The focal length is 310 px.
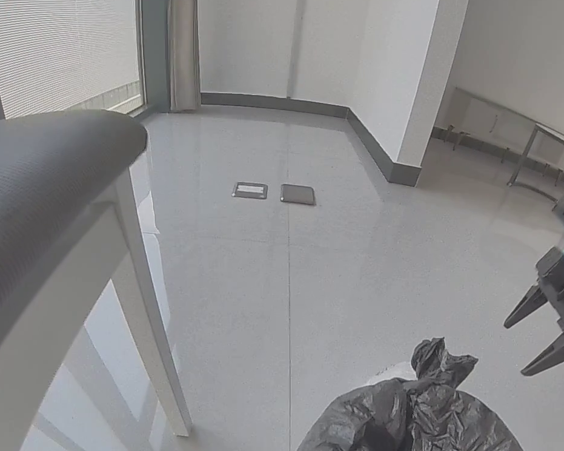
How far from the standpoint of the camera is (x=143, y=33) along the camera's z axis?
1.849 metres

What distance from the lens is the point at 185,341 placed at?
59.0cm

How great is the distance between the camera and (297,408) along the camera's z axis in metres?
0.488

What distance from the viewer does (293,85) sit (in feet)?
7.558

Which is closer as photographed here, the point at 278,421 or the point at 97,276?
the point at 97,276

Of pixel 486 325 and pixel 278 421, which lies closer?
pixel 278 421

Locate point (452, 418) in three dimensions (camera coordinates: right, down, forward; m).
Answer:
(0.162, 0.168, 0.232)

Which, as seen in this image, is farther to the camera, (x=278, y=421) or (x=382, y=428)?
(x=278, y=421)

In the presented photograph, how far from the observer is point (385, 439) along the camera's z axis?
0.754ft

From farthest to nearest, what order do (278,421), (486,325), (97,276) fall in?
(486,325) > (278,421) > (97,276)

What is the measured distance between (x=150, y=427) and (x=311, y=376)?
1.023 feet

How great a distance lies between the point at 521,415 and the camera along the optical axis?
505 mm

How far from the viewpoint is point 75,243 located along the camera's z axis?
5.92 inches

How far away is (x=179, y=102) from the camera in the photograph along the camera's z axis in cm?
209.2

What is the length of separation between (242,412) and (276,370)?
11.2cm

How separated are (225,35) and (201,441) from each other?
2.424m

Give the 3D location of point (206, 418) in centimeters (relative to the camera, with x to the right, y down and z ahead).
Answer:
(-12.9, 31.5, 44.9)

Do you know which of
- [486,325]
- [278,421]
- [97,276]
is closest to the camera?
[97,276]

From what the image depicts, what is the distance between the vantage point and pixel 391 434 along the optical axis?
0.758 ft

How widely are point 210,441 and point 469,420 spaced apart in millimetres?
386

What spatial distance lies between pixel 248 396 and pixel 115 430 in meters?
0.241

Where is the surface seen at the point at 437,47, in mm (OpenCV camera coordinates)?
(614, -752, 1178)

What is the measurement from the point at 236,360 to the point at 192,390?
0.348ft
